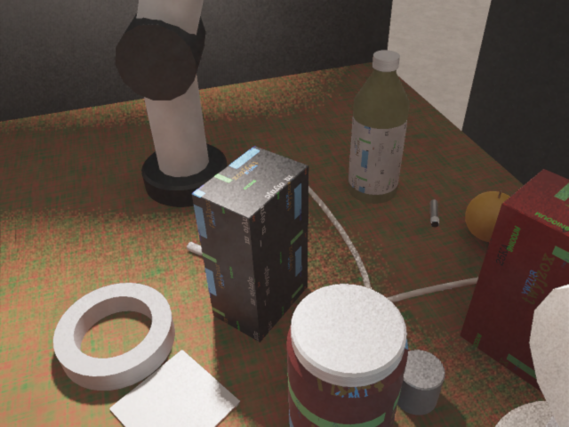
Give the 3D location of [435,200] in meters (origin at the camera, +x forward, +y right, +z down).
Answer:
(0.666, 0.196, -0.017)

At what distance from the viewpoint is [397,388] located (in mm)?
360

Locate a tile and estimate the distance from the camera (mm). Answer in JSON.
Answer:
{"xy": [176, 398], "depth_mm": 468}

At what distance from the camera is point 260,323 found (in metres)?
0.500

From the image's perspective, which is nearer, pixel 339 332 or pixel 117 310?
pixel 339 332

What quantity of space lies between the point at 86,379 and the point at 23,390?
0.066 m

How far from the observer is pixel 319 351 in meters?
0.342

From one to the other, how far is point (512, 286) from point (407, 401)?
134 mm

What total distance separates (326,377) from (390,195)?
38.6 centimetres

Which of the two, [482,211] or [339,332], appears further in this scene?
[482,211]

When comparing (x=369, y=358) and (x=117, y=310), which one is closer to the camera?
(x=369, y=358)

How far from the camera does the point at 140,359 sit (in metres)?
0.475

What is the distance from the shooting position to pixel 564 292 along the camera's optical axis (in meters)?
0.268

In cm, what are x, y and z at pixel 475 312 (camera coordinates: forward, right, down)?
(48.3, 18.0, 9.4)

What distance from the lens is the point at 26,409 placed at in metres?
0.465

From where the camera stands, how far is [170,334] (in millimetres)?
505

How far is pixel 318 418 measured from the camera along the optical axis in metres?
0.366

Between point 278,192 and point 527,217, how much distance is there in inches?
7.78

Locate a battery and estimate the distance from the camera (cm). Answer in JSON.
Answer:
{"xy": [434, 213], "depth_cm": 64.6}
